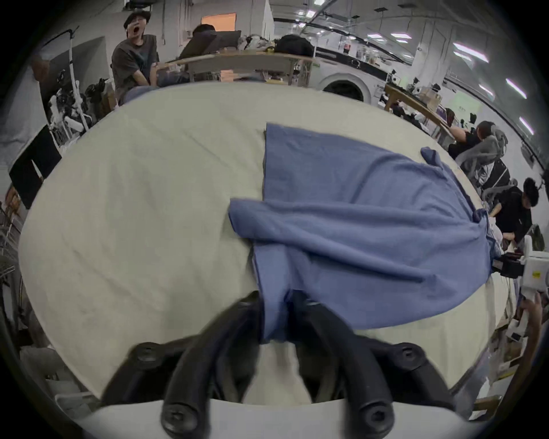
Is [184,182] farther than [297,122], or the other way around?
[297,122]

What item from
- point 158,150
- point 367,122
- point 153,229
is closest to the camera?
point 153,229

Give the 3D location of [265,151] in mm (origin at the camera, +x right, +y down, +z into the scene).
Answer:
(-13, -103, 232)

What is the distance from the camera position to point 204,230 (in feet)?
0.530

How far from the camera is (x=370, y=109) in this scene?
0.618 metres

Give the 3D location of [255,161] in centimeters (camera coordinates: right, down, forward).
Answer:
(-2.7, -8.3, 22.0)

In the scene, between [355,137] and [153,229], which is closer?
[153,229]

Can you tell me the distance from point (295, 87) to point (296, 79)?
448 millimetres

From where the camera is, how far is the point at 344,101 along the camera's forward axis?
605 millimetres

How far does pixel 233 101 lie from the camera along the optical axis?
1.228 feet

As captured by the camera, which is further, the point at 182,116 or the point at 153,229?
the point at 182,116

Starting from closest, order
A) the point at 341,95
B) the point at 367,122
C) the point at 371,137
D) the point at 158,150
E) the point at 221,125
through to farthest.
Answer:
the point at 158,150
the point at 221,125
the point at 371,137
the point at 367,122
the point at 341,95

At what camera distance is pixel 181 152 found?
0.212 metres

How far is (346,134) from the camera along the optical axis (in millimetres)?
315

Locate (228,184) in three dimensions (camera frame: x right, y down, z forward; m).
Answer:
(-0.056, -0.044, 0.192)

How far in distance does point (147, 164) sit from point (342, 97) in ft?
3.128

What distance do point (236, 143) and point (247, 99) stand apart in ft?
0.966

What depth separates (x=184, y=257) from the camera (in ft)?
0.476

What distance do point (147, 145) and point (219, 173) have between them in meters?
0.181

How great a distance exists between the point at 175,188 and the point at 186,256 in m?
0.089

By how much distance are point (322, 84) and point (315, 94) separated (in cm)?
49.6

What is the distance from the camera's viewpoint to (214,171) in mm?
199

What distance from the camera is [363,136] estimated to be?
1.081 feet
